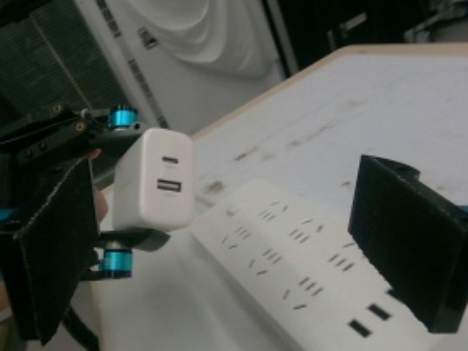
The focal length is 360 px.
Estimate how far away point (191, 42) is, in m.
1.71
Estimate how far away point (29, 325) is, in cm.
7.5
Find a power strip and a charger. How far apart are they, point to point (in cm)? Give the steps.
Power strip: at (308, 281), depth ≈ 22.8 cm
Charger: at (154, 189), depth ≈ 17.1 cm
Difference in the image plane ≈ 10.6 cm
Depth difference = 22.8 - 17.1 = 5.7 cm
Straight-line distance = √(difference in the image plane² + depth difference²) = √(10.6² + 5.7²) = 12.0 cm
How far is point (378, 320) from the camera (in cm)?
18.8
